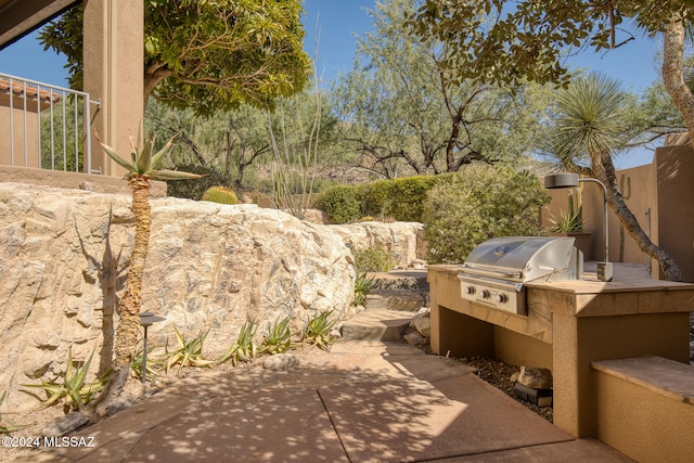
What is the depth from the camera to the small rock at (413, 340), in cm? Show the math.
Opposite edges: (403, 339), (426, 339)
True size across the view ≈ 28.3 cm
Apparent size = 426 - 403 = 23 px
Focal length ≈ 420 px
Depth = focal length · true size / apparent size = 420 · 28.3 / 23 = 516.8 cm
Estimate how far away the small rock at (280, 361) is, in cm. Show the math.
Opposite edges: (261, 362), (299, 362)
True size across the view ≈ 38.3 cm
Apparent size = 299 - 261 = 38 px
Depth = focal length · true size / apparent size = 420 · 38.3 / 38 = 423.3 cm
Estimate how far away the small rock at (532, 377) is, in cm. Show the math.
Opposite edges: (518, 376), (552, 380)
True size across the view ≈ 28.4 cm
Apparent size = √((552 - 518)² + (380 - 376)²) = 34 px
Depth = focal length · true size / apparent size = 420 · 28.4 / 34 = 350.8 cm
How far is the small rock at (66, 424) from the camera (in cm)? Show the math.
Opposite edges: (42, 434), (88, 414)
True size across the view ≈ 35.7 cm
Apparent size = √((88 - 42)² + (434 - 414)²) = 50 px
Depth = focal length · true size / apparent size = 420 · 35.7 / 50 = 299.9 cm
